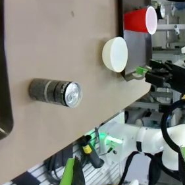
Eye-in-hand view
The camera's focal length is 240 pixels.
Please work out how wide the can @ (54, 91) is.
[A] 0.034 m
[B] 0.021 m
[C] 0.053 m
[C] 0.053 m
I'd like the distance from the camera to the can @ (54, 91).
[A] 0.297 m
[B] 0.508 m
[B] 0.508 m
